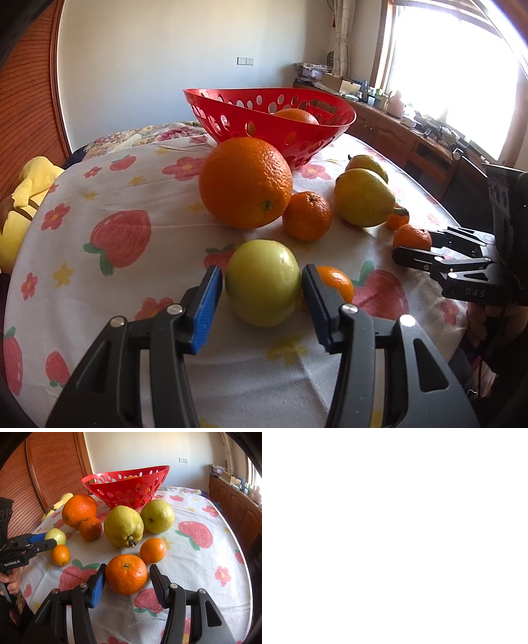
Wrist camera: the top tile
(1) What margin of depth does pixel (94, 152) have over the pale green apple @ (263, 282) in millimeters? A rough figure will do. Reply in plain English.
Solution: In this image, pixel (94, 152) is behind the pale green apple @ (263, 282) by roughly 671 mm.
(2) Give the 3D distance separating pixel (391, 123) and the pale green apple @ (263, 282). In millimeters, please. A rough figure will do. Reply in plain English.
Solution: The pale green apple @ (263, 282) lies at a distance from pixel (391, 123) of about 1491 mm.
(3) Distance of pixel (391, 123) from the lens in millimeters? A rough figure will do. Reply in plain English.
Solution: Measured from the camera, pixel (391, 123) is 1076 mm away.
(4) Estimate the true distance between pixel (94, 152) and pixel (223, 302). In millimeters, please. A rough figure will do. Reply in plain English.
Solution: The distance of pixel (94, 152) from pixel (223, 302) is about 1176 mm.
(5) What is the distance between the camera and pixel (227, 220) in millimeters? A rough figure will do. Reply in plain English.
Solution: Pixel (227, 220) appears at a camera distance of 155 mm.
